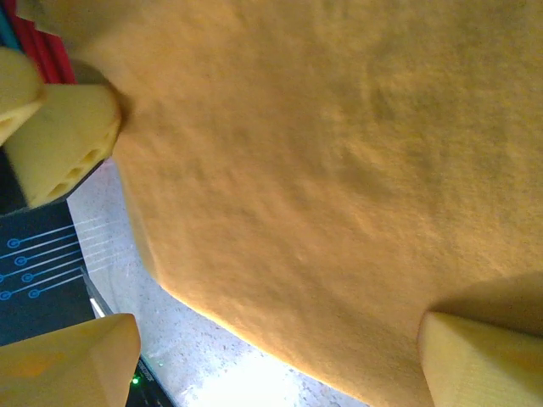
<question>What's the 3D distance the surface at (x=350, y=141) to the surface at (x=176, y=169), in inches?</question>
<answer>Approximately 3.2in</answer>
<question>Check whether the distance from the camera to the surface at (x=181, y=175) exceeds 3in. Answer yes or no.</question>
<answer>Yes</answer>
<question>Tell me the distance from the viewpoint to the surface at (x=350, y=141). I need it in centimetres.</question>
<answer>Approximately 9.4cm</answer>
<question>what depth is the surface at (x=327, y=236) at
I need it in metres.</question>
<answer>Approximately 0.110m</answer>
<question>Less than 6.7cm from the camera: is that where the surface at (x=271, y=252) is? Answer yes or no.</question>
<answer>No</answer>
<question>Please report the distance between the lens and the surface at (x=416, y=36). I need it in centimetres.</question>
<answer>Approximately 7.5cm</answer>
